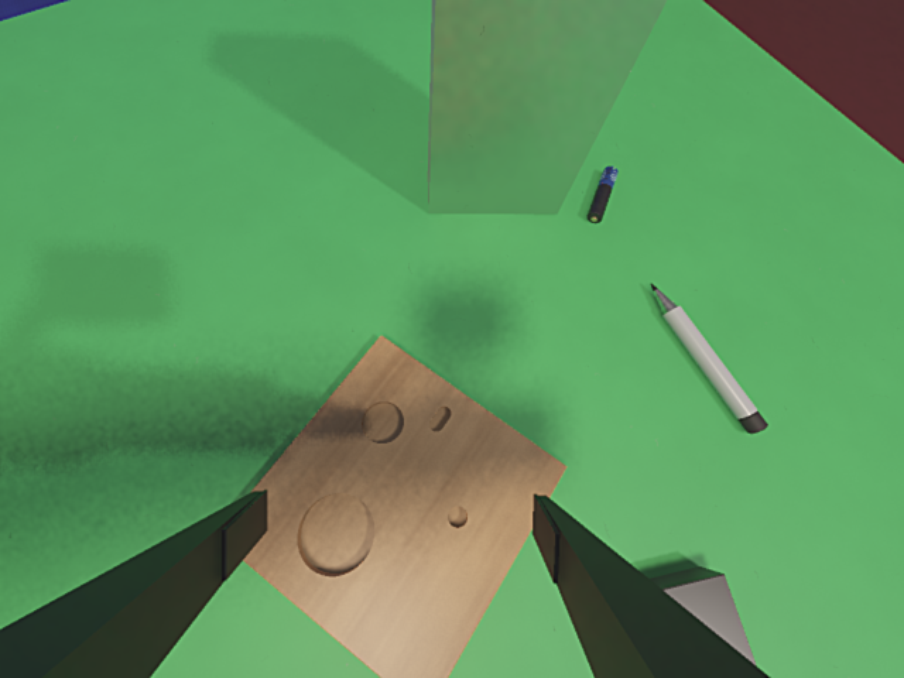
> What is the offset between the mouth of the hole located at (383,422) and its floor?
0.005 meters
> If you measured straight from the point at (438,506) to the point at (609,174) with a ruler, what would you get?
0.242 meters
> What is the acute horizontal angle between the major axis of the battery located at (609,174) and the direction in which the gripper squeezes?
68 degrees
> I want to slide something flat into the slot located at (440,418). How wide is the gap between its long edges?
0.008 meters
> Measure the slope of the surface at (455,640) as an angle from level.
0 degrees
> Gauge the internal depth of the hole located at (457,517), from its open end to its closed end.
0.006 meters
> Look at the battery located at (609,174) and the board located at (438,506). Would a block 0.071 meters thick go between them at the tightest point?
yep
